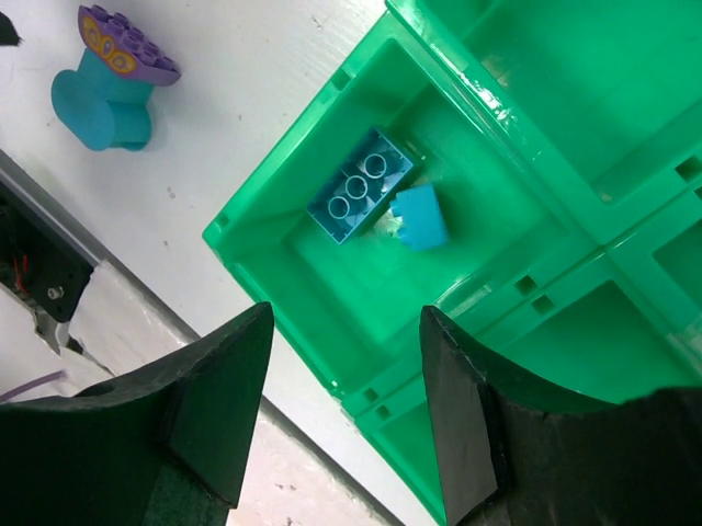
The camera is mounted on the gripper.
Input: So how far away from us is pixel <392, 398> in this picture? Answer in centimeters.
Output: 20.0 centimeters
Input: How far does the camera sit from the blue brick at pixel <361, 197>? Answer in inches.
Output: 9.5 inches
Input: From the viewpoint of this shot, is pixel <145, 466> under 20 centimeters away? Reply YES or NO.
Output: YES
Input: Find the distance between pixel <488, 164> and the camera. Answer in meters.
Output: 0.234 meters
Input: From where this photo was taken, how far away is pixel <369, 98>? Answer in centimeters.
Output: 19.6 centimeters
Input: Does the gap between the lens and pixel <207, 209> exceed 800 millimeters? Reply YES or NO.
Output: NO
